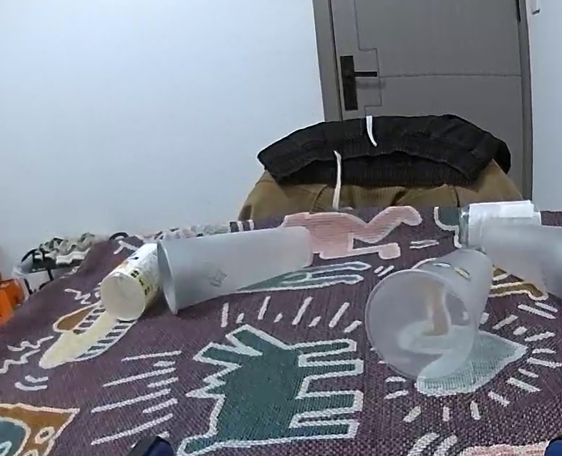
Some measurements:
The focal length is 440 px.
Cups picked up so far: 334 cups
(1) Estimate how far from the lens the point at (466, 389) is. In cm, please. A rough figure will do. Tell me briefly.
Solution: Maybe 28 cm.
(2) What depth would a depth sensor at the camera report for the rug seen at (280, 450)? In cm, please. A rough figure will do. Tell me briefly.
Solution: I'd say 26 cm.
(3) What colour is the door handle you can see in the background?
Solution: The door handle is black.
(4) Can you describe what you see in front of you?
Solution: I see several translucent cups and containers lying on a patterned cloth, with a garment draped behind them and a door in a pale wall beyond.
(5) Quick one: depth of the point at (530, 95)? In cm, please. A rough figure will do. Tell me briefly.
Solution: 163 cm from the camera.
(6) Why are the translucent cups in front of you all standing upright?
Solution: They aren't upright; the translucent cups are lying on their sides.
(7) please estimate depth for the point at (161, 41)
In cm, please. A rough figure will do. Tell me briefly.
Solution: Approximately 186 cm.
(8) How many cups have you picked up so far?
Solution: 334 cups
